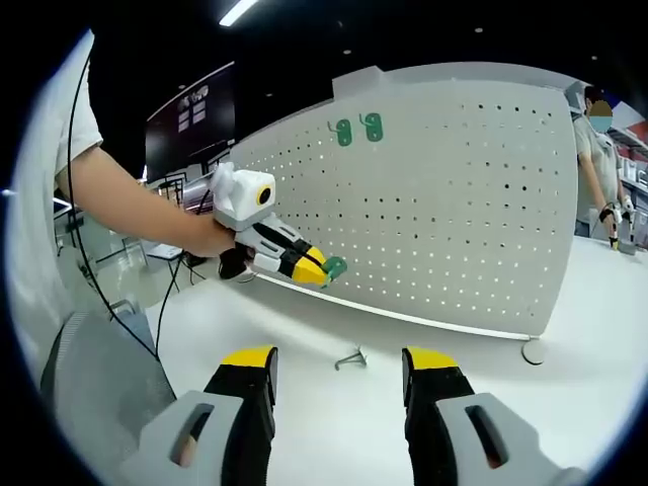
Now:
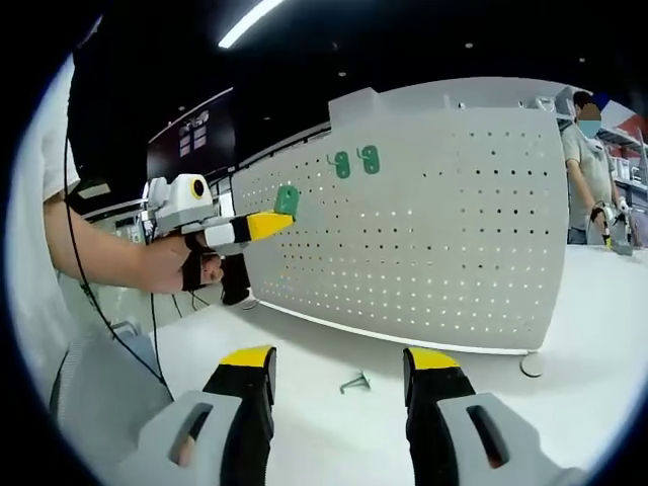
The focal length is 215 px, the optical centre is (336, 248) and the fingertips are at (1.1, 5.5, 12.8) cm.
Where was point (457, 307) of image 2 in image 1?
[459, 284]
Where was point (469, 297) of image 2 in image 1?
[472, 274]
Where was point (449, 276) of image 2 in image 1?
[451, 251]
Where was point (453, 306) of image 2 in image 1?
[455, 283]
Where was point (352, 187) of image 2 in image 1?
[354, 155]
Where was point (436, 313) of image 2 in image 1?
[437, 289]
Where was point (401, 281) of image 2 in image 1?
[401, 254]
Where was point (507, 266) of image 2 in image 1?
[513, 245]
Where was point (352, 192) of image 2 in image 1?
[354, 161]
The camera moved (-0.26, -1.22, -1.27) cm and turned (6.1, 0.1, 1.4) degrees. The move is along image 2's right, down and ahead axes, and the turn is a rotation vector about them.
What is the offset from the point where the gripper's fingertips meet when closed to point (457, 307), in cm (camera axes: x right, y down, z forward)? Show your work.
Match in image 1: (459, 284)
Lens distortion: too large to triangulate
Estimated depth ≈ 28.3 cm
Right of the camera ≈ 18.5 cm
Down from the camera ≈ 9.0 cm
Offset = (right, down, depth) − fingertips = (18.5, 9.0, 28.3) − (1.1, 5.5, 12.8) = (17.4, 3.5, 15.5) cm
If I closed now, would that point be between the fingertips? no
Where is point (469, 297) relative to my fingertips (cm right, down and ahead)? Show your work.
Match in image 1: (472, 274)
Lens distortion: too large to triangulate
Estimated depth ≈ 26.8 cm
Right of the camera ≈ 19.6 cm
Down from the camera ≈ 7.1 cm
Offset = (right, down, depth) − fingertips = (19.6, 7.1, 26.8) − (1.1, 5.5, 12.8) = (18.5, 1.6, 14.0) cm
If I closed now, would that point be between the fingertips? no
